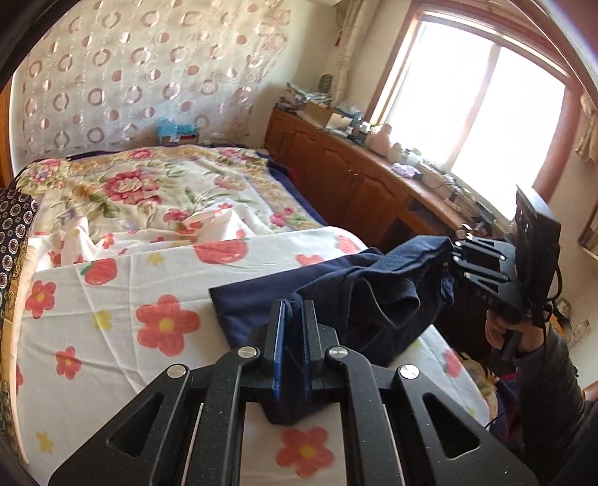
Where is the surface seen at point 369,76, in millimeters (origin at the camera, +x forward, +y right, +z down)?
(1394, 619, -1414)

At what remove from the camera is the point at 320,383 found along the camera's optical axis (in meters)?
0.07

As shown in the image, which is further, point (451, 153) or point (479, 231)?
point (451, 153)

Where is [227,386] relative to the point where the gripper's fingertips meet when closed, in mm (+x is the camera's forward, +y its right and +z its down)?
(-72, -19, 5)

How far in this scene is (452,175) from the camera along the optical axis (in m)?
1.21

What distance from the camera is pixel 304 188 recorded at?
171.4 centimetres

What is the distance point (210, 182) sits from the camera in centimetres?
90.9

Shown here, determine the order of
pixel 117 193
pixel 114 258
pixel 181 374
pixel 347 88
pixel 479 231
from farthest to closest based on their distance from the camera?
pixel 347 88
pixel 479 231
pixel 117 193
pixel 114 258
pixel 181 374

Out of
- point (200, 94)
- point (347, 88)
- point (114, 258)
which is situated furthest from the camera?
point (347, 88)

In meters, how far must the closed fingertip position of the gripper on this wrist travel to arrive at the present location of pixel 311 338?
0.05

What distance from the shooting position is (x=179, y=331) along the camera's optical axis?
0.19 meters

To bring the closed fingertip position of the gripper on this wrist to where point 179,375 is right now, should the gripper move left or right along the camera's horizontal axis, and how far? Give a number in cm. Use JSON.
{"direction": "left", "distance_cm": 3.7}

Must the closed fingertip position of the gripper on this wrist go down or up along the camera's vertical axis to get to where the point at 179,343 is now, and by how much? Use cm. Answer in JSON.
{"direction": "down", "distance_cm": 5.1}

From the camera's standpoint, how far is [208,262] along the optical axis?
26.6cm

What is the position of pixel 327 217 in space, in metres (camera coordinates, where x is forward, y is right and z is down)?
(1.581, 0.240, -0.237)

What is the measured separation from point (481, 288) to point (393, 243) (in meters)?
1.25

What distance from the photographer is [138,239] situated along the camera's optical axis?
1.790 ft

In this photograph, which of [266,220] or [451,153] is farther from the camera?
[451,153]

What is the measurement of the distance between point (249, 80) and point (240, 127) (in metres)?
0.44

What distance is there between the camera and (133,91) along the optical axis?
1044mm

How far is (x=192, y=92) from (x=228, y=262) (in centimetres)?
175.9

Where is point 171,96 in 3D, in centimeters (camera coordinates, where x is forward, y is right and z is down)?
(126.2, -90.8, -116.6)

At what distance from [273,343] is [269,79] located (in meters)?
2.11

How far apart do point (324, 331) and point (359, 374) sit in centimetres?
3.1

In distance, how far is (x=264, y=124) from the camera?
1880mm

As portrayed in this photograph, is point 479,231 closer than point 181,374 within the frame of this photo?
No

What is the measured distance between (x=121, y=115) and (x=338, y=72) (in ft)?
5.78
